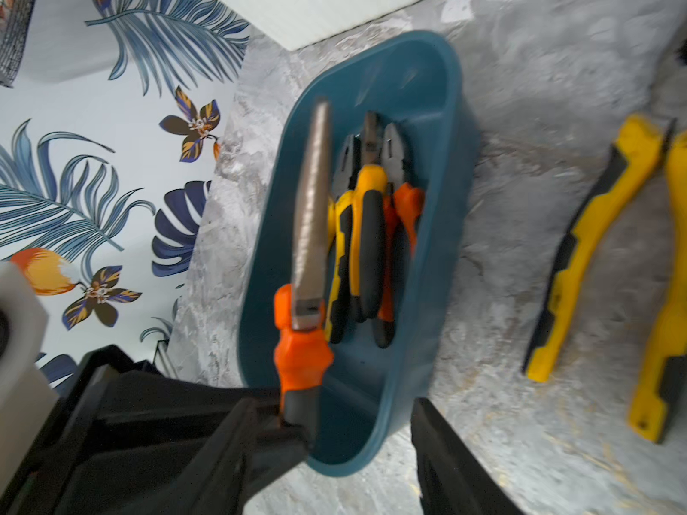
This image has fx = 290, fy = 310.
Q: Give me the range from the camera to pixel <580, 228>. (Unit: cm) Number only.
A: 13.8
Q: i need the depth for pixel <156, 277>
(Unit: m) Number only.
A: 0.570
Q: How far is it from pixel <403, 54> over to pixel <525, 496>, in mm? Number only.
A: 239
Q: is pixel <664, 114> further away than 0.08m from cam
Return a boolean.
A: true
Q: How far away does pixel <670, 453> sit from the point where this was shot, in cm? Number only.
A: 12.0
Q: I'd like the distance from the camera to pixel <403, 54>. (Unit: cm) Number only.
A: 18.1
